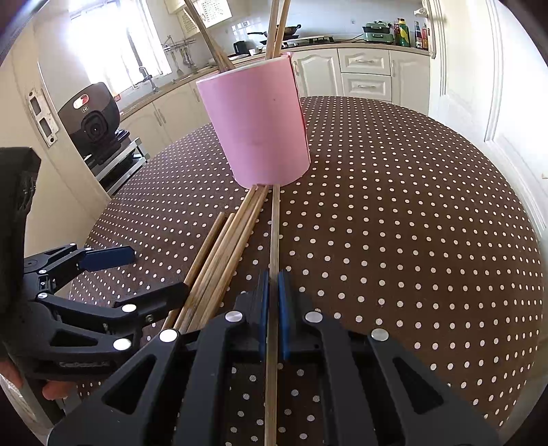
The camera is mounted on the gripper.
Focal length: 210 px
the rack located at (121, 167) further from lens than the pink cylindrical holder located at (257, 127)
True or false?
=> True
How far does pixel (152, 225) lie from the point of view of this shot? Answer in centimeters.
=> 18.9cm or so.
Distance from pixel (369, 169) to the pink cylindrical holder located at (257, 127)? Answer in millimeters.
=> Looks like 103mm.
